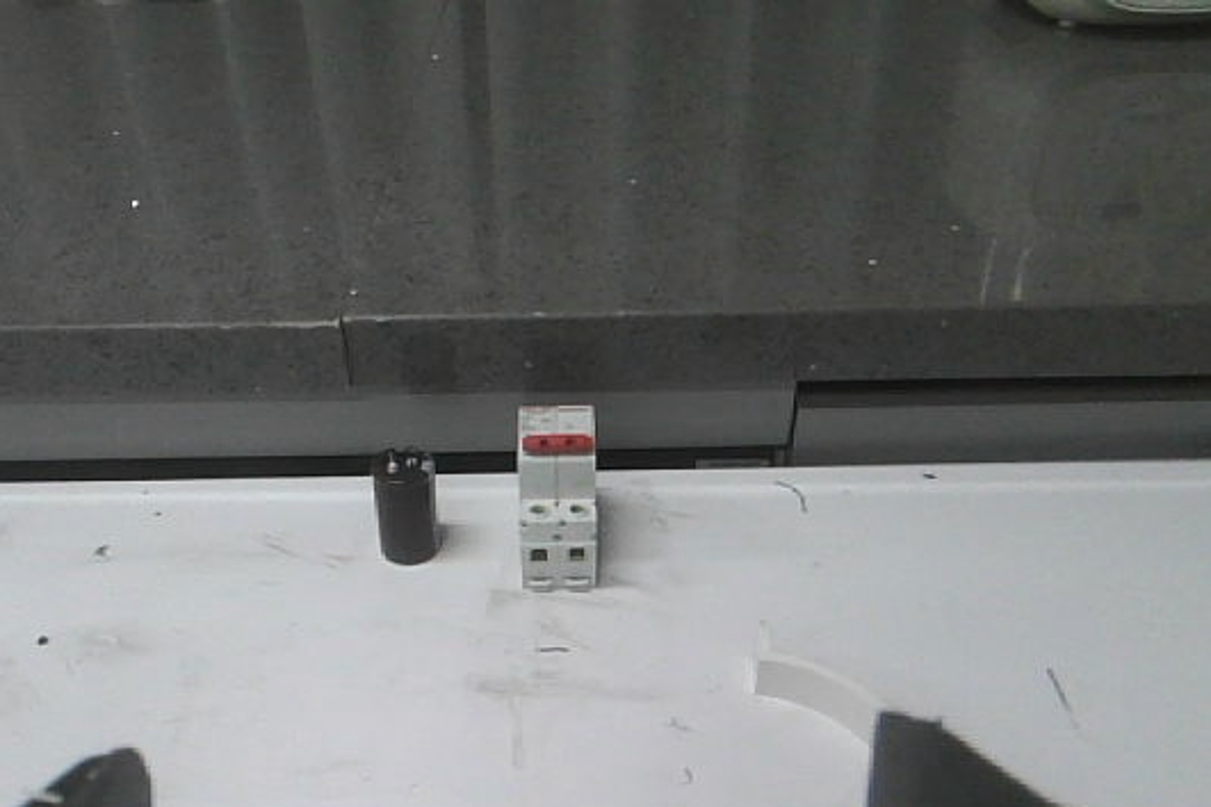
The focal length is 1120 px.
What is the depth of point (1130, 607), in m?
0.502
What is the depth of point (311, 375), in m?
0.562
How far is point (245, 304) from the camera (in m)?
0.561
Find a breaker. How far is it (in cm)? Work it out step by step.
Pixel: (557, 434)
Edges: (555, 406), (560, 586)
Apparent size = √((560 − 555)² + (586 − 406)²) = 180 px
True size ≈ 8.4 cm
Depth = focal length × true size / apparent size = 1120 × 8.4 / 180 = 52.3 cm
